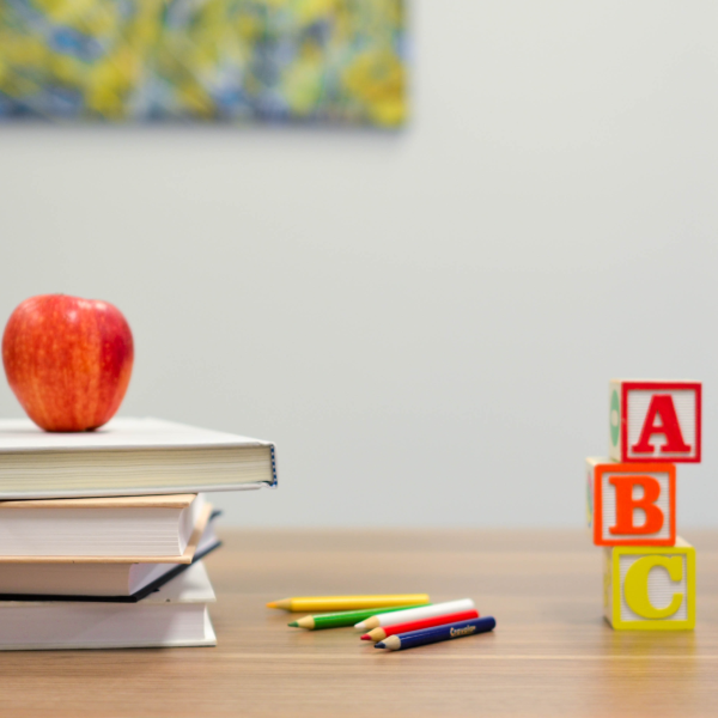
the colored pencil seen at (x=347, y=602) maximum length: 9 cm
estimated width of the alphabet block seen at (x=655, y=421): 4 cm
the block with letter c seen at (x=650, y=588) aperture needed: 5 cm
